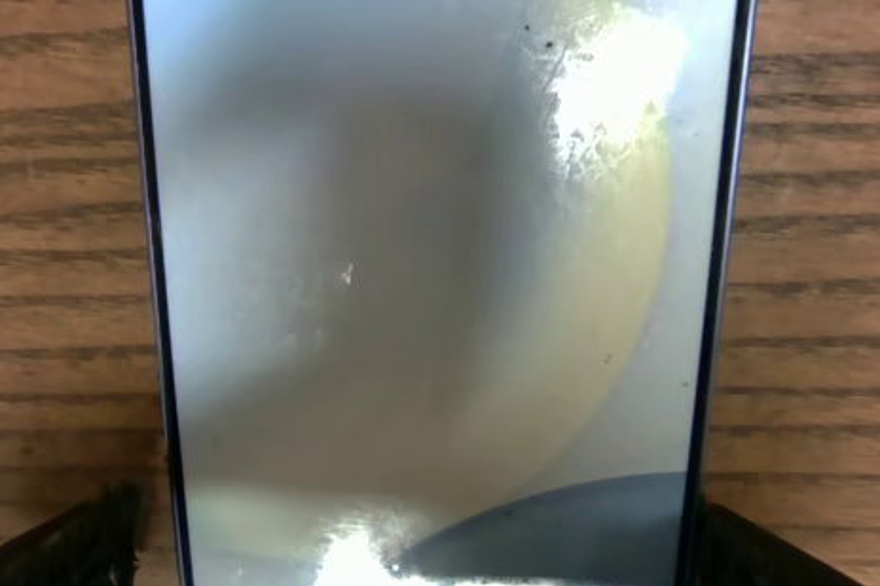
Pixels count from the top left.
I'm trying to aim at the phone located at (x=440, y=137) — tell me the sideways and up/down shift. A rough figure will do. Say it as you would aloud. Zero centimetres to the right / six centimetres up.
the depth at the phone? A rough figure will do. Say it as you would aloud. Eight centimetres.
